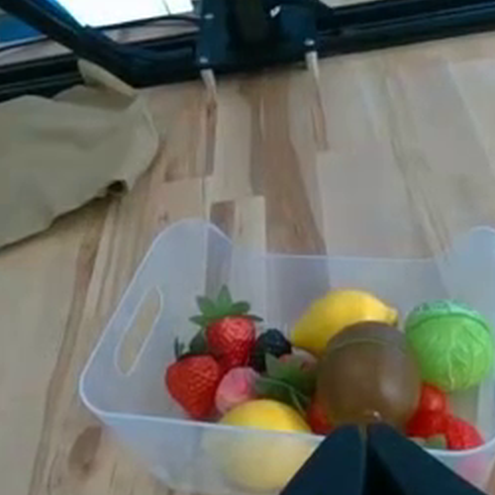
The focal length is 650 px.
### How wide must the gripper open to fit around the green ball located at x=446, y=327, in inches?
Roughly 1.6in

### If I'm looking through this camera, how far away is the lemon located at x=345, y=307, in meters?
Roughly 0.367m

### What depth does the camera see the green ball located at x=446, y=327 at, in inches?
Roughly 13.1in

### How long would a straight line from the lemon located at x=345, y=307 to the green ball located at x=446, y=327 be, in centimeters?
Roughly 6.1cm

